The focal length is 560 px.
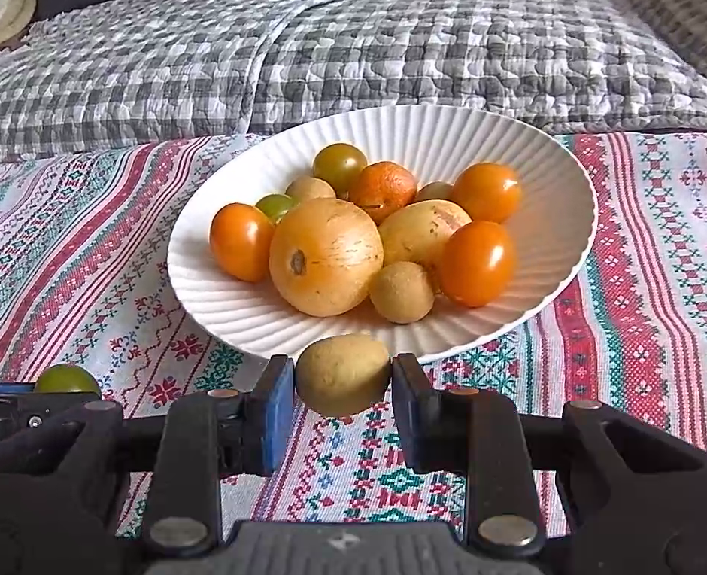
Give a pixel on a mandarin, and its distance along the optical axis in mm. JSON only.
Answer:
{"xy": [384, 190], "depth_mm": 286}

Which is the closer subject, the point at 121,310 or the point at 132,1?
the point at 121,310

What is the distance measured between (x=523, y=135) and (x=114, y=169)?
12.44 inches

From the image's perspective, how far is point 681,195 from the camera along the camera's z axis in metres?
0.289

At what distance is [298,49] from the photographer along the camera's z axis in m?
0.425

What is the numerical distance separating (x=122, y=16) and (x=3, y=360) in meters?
0.686

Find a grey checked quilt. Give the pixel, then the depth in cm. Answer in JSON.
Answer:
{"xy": [347, 51], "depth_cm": 41.1}

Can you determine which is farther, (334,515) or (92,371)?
(92,371)

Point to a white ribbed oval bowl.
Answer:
[497, 149]

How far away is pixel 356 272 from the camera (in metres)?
0.226

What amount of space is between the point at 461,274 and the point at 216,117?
11.25 inches

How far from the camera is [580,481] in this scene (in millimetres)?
78

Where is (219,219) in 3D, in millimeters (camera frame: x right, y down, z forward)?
(-61, -31, 251)

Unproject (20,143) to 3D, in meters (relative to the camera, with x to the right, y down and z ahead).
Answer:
(-0.340, -0.141, 0.486)

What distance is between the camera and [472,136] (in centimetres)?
31.8

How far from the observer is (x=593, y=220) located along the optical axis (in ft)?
0.745

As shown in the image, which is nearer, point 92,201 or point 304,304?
point 304,304

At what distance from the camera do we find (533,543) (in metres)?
0.058

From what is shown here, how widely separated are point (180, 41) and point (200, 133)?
0.116 meters

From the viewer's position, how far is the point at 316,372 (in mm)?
131
